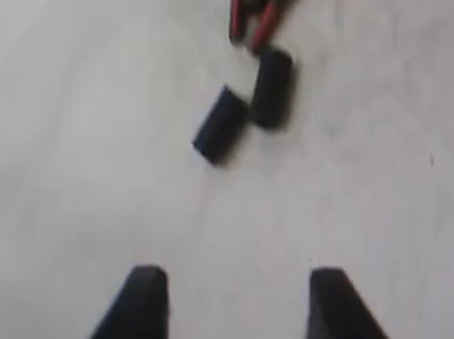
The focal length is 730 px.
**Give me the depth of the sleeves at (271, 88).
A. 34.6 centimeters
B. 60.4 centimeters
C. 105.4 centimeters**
A

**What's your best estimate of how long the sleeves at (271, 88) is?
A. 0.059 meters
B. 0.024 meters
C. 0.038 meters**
C

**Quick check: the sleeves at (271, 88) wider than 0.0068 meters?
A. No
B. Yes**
B

